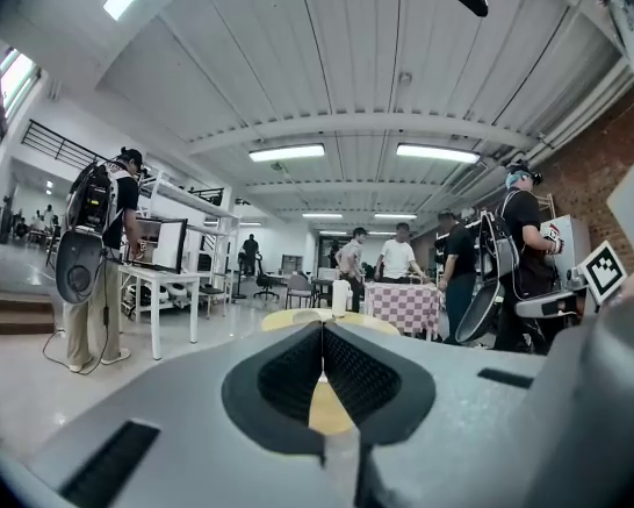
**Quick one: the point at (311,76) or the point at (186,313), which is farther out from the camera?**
the point at (186,313)

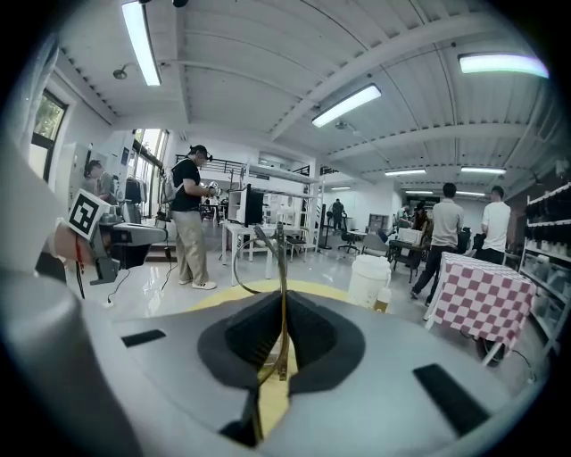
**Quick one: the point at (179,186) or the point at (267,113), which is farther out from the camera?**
the point at (267,113)

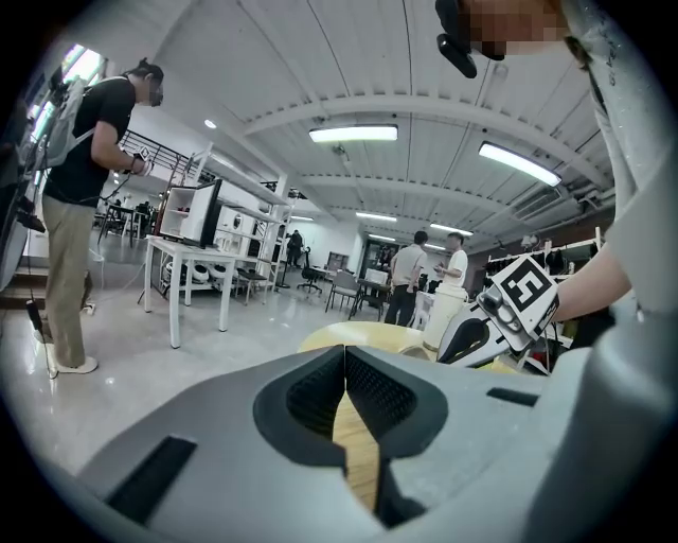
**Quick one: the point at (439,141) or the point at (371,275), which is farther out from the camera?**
the point at (371,275)

